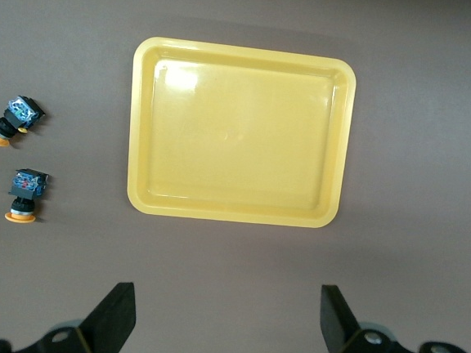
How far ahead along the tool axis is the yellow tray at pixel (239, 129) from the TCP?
35.8 centimeters

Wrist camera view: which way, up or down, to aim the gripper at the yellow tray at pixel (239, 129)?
up

